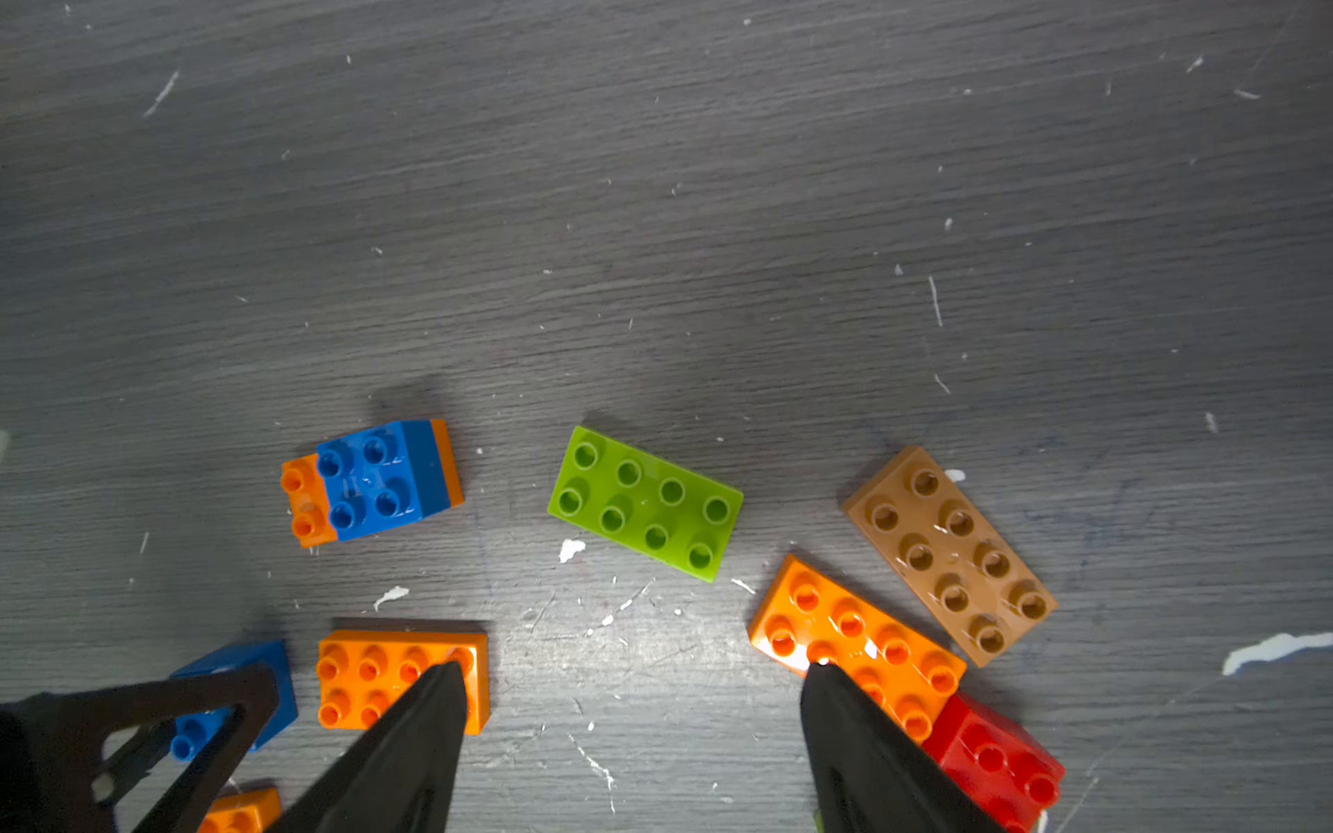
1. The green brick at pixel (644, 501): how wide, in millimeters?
31 mm
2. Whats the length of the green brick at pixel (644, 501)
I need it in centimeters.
6.2 cm
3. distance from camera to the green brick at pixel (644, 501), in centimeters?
16.1 cm
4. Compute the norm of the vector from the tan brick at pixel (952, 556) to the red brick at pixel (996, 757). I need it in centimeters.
5.5 cm
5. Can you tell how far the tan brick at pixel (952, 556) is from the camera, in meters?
0.150 m
